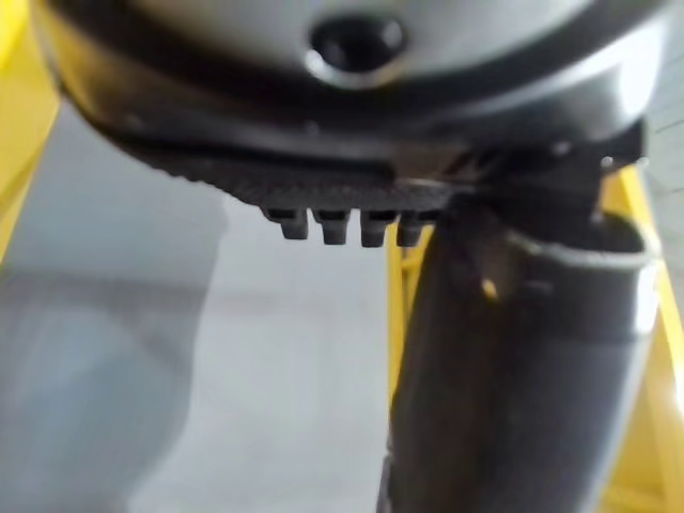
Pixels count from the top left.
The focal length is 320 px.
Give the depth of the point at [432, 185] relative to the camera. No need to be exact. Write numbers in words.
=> fifty-seven millimetres
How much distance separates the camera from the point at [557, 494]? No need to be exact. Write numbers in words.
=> fifty-one millimetres
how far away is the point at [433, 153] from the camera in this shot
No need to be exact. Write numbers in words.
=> fifty-two millimetres
